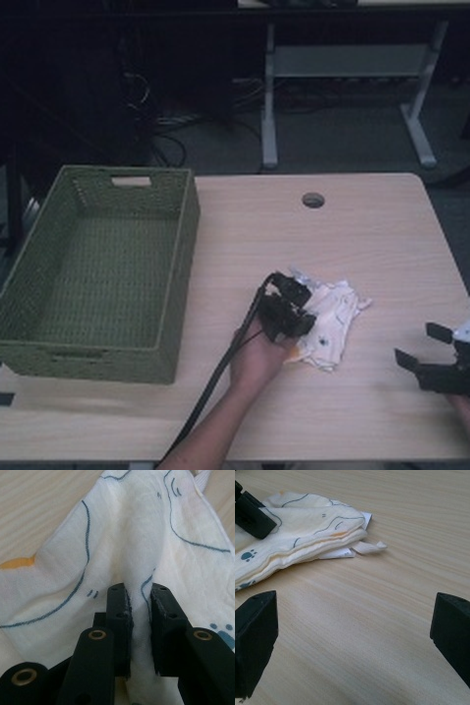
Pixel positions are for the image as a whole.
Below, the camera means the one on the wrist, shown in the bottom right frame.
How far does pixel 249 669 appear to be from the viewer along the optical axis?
6.7cm

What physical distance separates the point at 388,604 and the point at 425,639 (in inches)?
1.42

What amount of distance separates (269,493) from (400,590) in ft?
0.752

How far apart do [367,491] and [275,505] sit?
0.398 feet

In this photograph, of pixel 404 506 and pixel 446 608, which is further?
pixel 404 506

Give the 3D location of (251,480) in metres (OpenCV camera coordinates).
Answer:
(-0.157, -0.166, 0.315)

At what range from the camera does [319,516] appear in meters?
0.213

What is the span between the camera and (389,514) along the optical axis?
0.247 m

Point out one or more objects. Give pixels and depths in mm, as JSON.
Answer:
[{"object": "cloth", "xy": [288, 539], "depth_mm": 203}]

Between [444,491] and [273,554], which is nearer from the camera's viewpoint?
[273,554]

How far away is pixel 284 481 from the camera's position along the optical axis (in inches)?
12.20

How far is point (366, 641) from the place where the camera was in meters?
0.146

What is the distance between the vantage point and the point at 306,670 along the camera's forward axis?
13.3cm

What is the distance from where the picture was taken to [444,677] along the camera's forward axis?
132 mm

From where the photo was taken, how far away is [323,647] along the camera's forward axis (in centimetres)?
14.3

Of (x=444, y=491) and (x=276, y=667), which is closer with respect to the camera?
(x=276, y=667)

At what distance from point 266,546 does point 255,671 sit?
151 mm

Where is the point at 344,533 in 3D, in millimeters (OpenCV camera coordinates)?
(-8, -51, 200)
